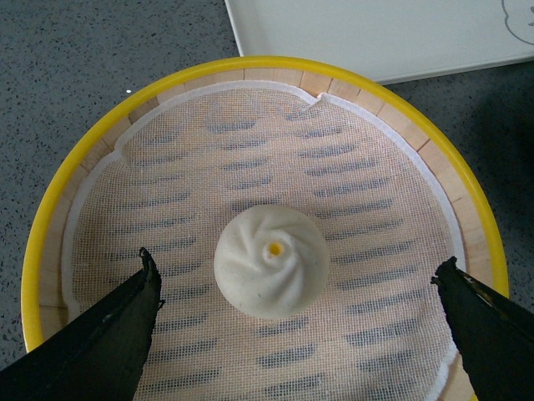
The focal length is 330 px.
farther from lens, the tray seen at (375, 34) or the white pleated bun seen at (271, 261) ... the tray
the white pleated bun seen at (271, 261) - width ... 5 cm
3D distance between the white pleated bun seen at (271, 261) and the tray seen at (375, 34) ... 24 cm
